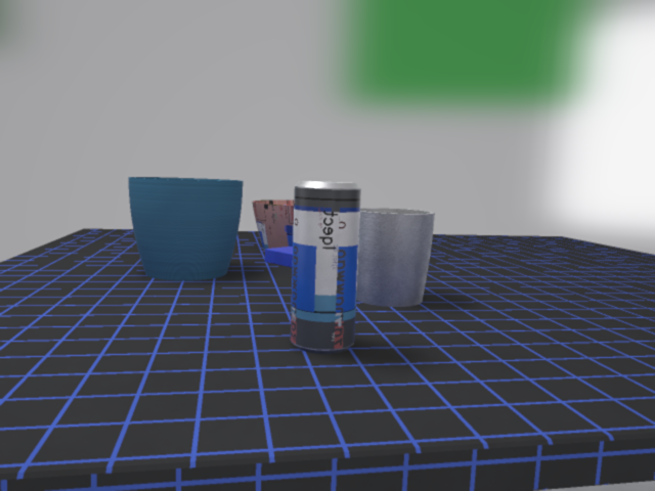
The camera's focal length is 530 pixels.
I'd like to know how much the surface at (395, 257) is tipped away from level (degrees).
85°
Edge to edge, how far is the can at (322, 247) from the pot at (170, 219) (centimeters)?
24.2 centimetres
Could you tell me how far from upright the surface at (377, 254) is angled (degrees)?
4°
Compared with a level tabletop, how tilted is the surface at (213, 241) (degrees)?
79°
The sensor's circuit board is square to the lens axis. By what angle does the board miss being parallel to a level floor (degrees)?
82°
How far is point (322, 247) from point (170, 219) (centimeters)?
30.6 centimetres
